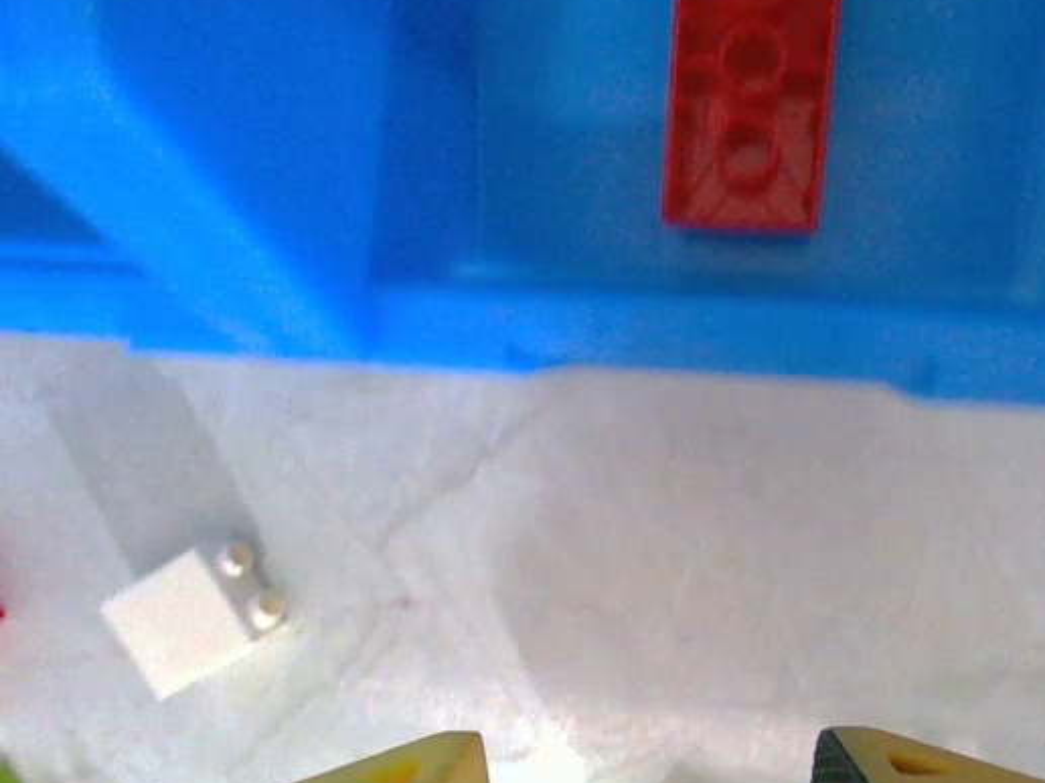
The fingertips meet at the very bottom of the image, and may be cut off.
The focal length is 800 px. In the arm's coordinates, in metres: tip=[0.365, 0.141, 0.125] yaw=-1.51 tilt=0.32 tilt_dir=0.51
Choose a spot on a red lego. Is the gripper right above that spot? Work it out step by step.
Red lego: at (754, 45)
Going straight down, the gripper lands at: (712, 536)
Offset right in the picture ~ 0.011 m
Offset up in the picture ~ 0.108 m
Picture right, in the arm's axes = (cos(yaw), sin(yaw)) = (cos(-1.51), sin(-1.51)) = (0.061, -0.998)
Picture up, in the arm's axes = (-sin(yaw), cos(yaw)) = (0.998, 0.061)
Move = offset right * picture right + offset up * picture up = 0.011 * (0.061, -0.998) + 0.108 * (0.998, 0.061) = (0.108, -0.004) m
Target = tip + move = (0.365, 0.141) + (0.108, -0.004) = (0.473, 0.137) m
Distance to move = sqrt(0.108**2 + (-0.004)**2) = 0.108 m
Lined up (within 0.02 m)? 0.108 >= 0.02, so no
